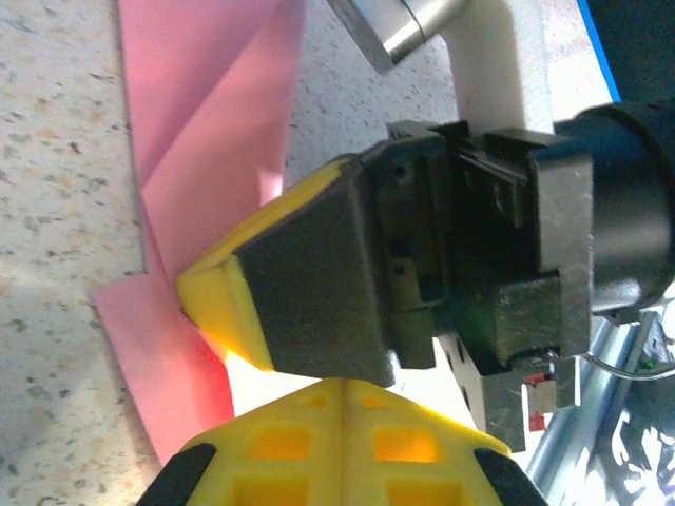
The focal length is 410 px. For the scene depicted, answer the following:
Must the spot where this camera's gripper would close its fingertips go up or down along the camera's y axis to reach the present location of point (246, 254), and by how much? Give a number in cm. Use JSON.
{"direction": "up", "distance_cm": 3.4}

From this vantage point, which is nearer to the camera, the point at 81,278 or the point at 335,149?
the point at 81,278

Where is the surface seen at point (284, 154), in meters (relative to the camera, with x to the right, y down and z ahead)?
(-0.022, -0.041, 0.170)

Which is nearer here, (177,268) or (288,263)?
(288,263)

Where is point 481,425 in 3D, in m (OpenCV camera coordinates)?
(0.034, 0.040, 0.095)

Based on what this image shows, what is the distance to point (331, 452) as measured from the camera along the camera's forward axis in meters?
0.063

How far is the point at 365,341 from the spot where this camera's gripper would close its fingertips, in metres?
0.017

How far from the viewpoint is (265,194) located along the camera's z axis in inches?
6.31

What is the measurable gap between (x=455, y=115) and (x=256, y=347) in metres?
0.209

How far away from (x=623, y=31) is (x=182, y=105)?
0.593 m

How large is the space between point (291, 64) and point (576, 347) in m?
0.158

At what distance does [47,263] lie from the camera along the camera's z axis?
113 mm

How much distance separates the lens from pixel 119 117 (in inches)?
5.19

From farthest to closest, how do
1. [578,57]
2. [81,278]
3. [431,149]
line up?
[578,57] > [81,278] > [431,149]

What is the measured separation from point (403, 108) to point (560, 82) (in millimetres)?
254

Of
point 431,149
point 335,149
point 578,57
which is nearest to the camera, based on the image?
point 431,149

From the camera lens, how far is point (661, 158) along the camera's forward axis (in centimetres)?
9.7

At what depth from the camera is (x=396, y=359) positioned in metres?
0.112

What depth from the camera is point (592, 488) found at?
11.15 inches

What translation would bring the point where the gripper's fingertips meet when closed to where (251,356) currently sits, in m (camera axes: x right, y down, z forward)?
(-0.025, -0.006, 0.018)

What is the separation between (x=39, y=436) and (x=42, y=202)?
0.206ft

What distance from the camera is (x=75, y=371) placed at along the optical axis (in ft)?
0.368

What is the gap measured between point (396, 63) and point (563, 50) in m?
0.409

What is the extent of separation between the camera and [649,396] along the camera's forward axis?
332mm

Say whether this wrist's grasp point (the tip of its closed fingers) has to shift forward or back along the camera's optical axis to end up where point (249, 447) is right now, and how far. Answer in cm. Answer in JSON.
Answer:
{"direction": "back", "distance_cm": 2.6}

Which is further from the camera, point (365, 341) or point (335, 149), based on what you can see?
point (335, 149)

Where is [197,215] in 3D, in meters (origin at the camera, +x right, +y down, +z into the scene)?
(-0.048, -0.013, 0.142)
